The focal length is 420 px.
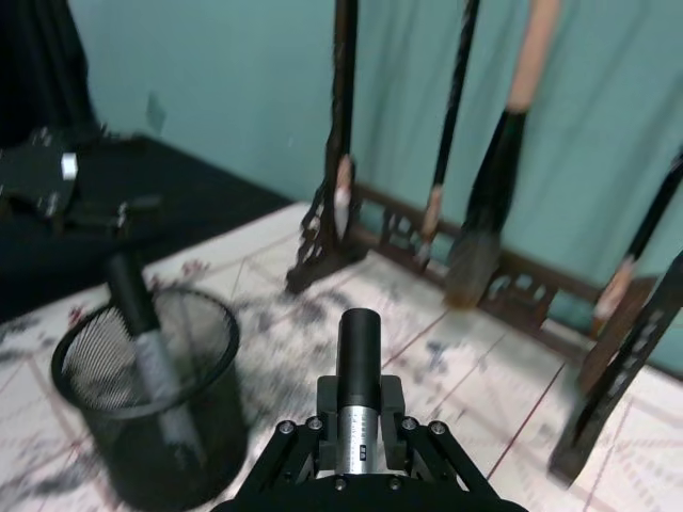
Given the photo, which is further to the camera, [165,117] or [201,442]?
[165,117]

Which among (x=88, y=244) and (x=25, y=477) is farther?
(x=88, y=244)

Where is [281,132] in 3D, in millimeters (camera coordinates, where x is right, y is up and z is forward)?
(-75, 162, 550)

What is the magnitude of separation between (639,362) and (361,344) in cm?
16.9

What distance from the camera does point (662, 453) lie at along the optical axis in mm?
273

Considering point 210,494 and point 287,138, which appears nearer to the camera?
point 210,494

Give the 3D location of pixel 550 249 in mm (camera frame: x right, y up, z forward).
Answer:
(190, 6, 375)

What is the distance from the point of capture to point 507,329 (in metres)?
0.366

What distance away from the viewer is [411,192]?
1.484ft

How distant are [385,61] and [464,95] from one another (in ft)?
0.297

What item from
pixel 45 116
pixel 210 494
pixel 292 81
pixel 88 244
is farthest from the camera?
pixel 45 116

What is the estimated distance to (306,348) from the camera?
0.341m

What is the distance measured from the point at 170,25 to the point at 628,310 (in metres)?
0.666

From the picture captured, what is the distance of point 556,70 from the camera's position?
1.050 ft

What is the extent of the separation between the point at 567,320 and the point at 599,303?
0.143 meters

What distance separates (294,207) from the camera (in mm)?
545

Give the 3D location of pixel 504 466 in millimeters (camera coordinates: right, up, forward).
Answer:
(104, -133, 263)

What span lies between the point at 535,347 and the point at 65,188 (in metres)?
0.379

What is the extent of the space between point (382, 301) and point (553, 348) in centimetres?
15.5

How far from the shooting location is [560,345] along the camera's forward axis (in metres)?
0.274

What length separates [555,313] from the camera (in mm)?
368

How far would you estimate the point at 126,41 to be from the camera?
0.699 m

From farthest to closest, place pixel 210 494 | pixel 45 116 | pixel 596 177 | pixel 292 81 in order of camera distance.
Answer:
pixel 45 116, pixel 292 81, pixel 596 177, pixel 210 494
